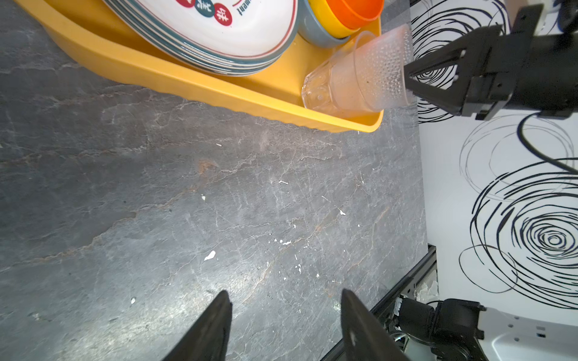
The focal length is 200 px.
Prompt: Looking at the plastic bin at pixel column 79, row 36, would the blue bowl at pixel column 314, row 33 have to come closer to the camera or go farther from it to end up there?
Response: closer

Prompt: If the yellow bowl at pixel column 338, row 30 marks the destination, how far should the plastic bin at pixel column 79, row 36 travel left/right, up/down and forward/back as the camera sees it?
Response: right: 161 mm, then up: 114 mm, then forward: 157 mm

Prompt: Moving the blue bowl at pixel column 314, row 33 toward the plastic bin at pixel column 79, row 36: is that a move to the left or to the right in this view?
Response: left

